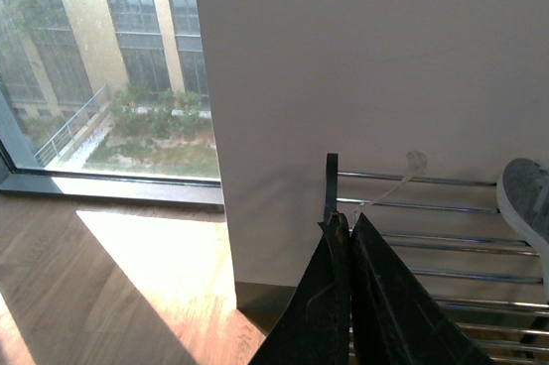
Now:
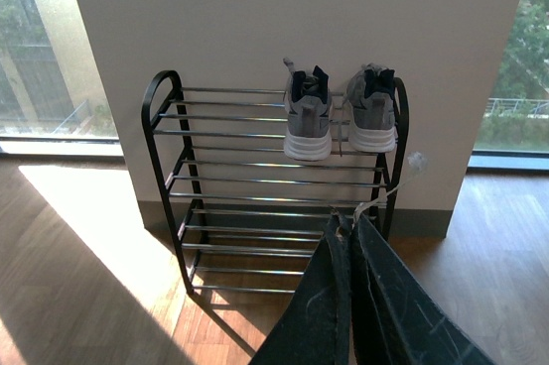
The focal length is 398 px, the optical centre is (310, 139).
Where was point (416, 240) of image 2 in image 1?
hidden
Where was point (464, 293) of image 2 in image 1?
hidden
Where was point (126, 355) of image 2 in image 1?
out of view
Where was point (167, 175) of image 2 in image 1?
hidden
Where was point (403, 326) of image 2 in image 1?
on the gripper
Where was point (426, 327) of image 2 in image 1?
on the gripper
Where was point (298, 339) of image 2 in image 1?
on the gripper
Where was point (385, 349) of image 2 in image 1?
on the gripper
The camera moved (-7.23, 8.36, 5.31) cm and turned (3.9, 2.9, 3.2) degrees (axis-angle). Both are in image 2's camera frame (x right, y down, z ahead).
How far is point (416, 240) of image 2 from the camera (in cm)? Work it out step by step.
Match in image 1: hidden, so can't triangulate
Depth by eye ≈ 110.4 cm
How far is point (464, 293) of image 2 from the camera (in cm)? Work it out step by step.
Match in image 1: hidden, so can't triangulate
Depth by eye ≈ 97.3 cm
